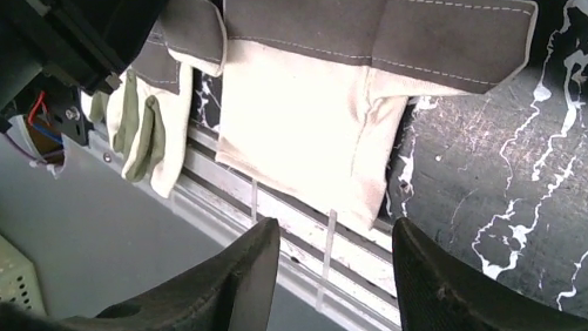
Q1. Going 30 cm along the direction the fingers point: short of the banded glove at (338, 34) still? (Y/N)
A1. N

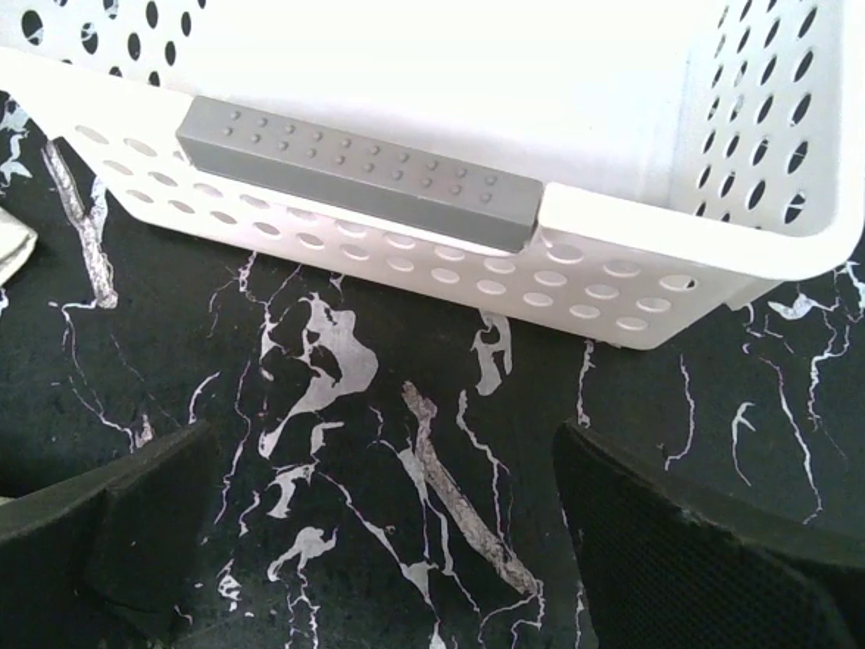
Q2. Going 8 cm along the direction the fingers point: short of the basket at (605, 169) still? (Y/N)
A2. Y

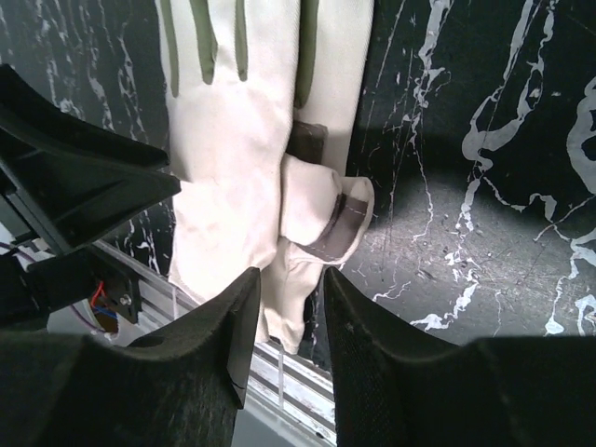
Q3. Going 5.9 cm along the direction the fingers point: short of the glove at (228, 51) still? (Y/N)
A3. Y

